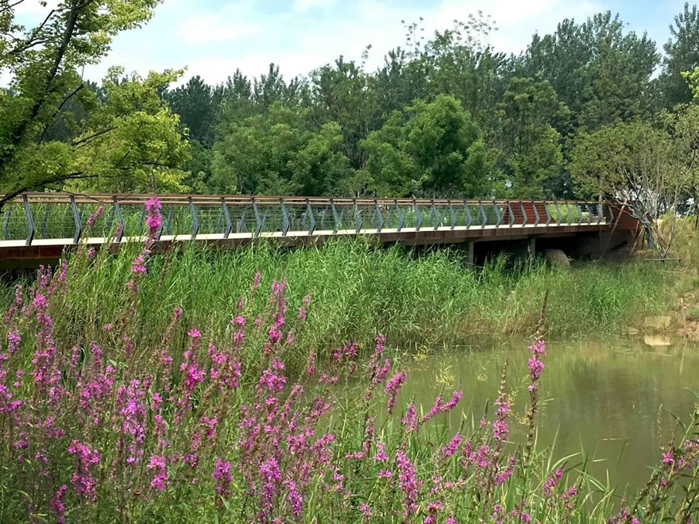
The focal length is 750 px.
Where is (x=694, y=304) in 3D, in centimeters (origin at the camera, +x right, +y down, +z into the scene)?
(886, 109, 1931)

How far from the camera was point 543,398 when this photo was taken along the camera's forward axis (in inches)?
376

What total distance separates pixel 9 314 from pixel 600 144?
28105 millimetres

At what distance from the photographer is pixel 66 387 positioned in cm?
307

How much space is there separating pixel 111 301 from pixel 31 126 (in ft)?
9.53

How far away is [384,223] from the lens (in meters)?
19.5

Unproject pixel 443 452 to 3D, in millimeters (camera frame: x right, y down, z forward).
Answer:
(394, 796, 3148)

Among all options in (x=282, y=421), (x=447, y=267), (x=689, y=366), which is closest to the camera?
(x=282, y=421)

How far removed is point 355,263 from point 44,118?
19.1 feet

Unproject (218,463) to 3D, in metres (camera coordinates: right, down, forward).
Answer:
(-0.39, 0.60, 2.25)

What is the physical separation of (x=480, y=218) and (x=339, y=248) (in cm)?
1127

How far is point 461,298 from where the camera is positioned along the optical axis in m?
14.8

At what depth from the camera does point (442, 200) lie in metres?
22.3

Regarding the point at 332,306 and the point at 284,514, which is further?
the point at 332,306

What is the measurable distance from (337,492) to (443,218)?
1968cm

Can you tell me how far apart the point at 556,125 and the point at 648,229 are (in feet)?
73.3

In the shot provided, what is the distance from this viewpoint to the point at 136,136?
1440 centimetres

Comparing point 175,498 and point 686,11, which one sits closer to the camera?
point 175,498

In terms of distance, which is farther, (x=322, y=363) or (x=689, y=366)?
(x=689, y=366)

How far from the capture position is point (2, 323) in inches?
137

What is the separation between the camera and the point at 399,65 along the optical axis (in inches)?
2095

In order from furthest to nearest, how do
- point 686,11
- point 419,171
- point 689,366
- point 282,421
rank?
point 686,11 > point 419,171 > point 689,366 > point 282,421

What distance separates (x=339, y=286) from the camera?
12.1 m
